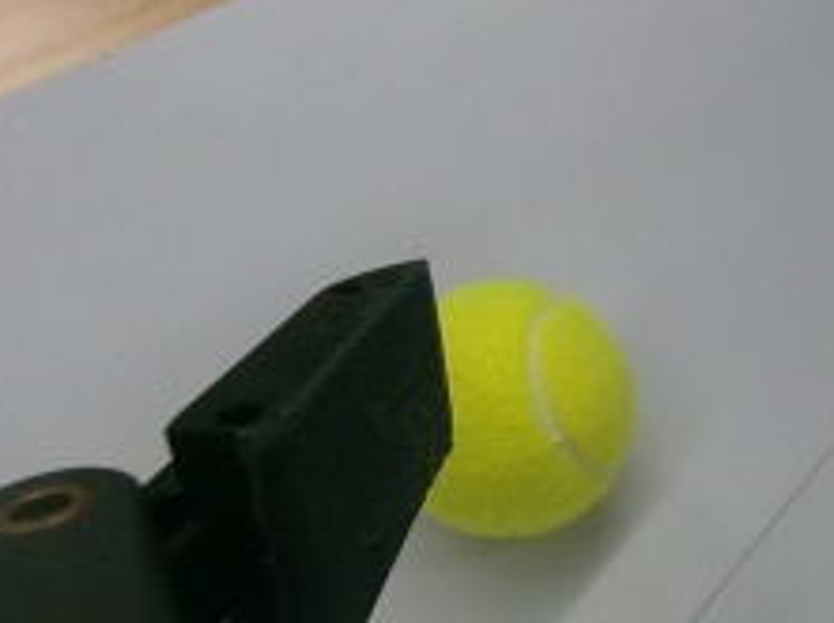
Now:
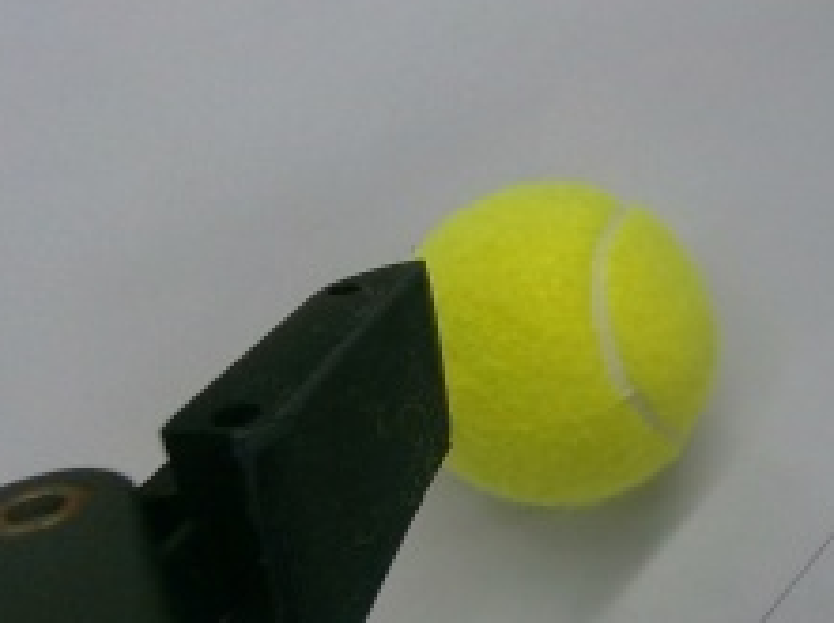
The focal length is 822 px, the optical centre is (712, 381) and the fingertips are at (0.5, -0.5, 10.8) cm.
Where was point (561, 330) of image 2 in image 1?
[505, 391]
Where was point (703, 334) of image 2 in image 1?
[621, 392]
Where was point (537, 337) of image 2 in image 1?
[486, 397]
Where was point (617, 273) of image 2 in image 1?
[548, 346]
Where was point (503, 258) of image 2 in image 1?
[459, 338]
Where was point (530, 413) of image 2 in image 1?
[482, 456]
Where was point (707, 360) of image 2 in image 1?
[626, 414]
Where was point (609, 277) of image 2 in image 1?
[542, 350]
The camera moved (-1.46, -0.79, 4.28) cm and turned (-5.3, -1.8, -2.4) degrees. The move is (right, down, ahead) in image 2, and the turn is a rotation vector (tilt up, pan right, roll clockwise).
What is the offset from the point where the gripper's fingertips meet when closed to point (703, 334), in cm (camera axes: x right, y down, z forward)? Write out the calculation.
In image 1: (621, 392)
Lens distortion: small
Without the rotation = (621, 392) rotated by (5.3, 1.8, 2.4) degrees = (648, 313)
Parallax in x = 648 − 703 = -55 px
Pixels from centre = 648 − 712 = -64 px
Depth = (focal length × move right − pixels from centre × move ahead) / parallax = (822 × (-1.46) − (-64) × 4.28) / (-55) = (-1200.12 − (-273.92)) / (-55) = -926.2 / (-55) = 16.8 cm
Right of the camera = (x − centre x) × depth / focal length = (703 − 712) × 16.8 / 822 = -0.2 cm
Down from the camera = (y − centre y) × depth / focal length = (334 − 381) × 16.8 / 822 = -1.0 cm
Offset = (right, down, depth) − fingertips = (-0.2, -1.0, 16.8) − (0.5, -0.5, 10.8) = (-0.7, -0.5, 6.0) cm
Is that point where the fingertips would close? no
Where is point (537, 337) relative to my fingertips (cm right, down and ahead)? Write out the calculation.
In image 1: (486, 397)
Lens distortion: small
Without the rotation = (486, 397) rotated by (5.3, 1.8, 2.4) degrees = (514, 312)
Parallax in y = 312 − 337 = -25 px
Pixels from centre = 312 − 381 = -69 px
Depth = (focal length × move down − pixels from centre × move ahead) / parallax = (822 × (-0.79) − (-69) × 4.28) / (-25) = (-649.38 − (-295.32)) / (-25) = -354.06 / (-25) = 14.2 cm
Right of the camera = (x − centre x) × depth / focal length = (537 − 712) × 14.2 / 822 = -3.0 cm
Down from the camera = (y − centre y) × depth / focal length = (337 − 381) × 14.2 / 822 = -0.8 cm
Offset = (right, down, depth) − fingertips = (-3.0, -0.8, 14.2) − (0.5, -0.5, 10.8) = (-3.5, -0.3, 3.4) cm
Is that point where the fingertips would close? no
